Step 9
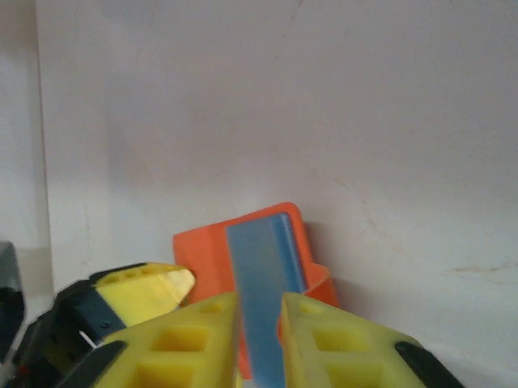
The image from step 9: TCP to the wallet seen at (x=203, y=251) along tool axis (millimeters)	110
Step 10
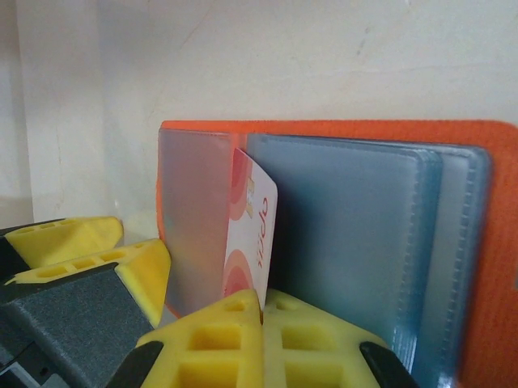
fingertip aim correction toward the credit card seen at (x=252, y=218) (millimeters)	left: 3; up: 24
